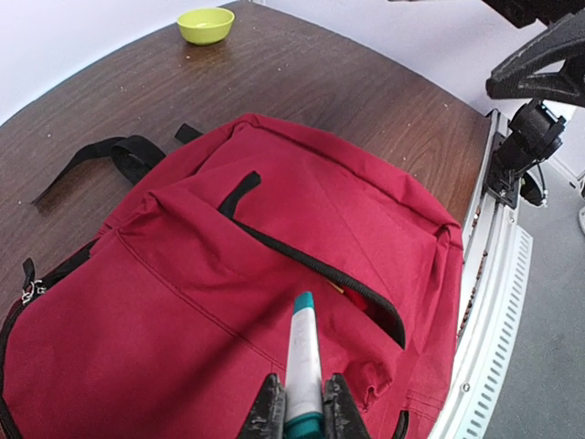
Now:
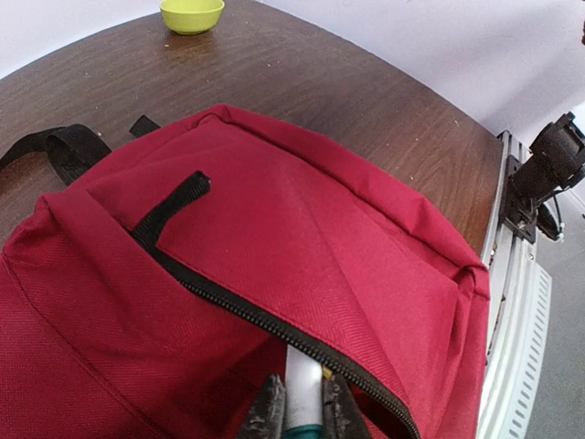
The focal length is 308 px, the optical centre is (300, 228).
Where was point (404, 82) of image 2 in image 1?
[398, 73]
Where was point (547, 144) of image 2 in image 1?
[521, 123]
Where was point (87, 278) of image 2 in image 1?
[190, 238]
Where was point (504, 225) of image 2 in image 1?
[487, 193]
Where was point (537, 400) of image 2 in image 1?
[518, 338]
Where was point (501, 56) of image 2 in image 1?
[485, 42]
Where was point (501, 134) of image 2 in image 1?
[490, 113]
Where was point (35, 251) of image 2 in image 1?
[146, 226]
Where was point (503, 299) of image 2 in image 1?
[485, 254]
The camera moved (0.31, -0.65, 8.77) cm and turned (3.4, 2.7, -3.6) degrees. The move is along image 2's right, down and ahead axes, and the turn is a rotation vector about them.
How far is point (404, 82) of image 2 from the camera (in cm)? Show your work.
Match in image 1: (398, 73)
Lens distortion: too large to triangulate
Estimated depth ≈ 50.7 cm
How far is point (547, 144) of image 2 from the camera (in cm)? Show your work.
Match in image 1: (521, 123)
Lens distortion: too large to triangulate
Estimated depth ≈ 30.9 cm
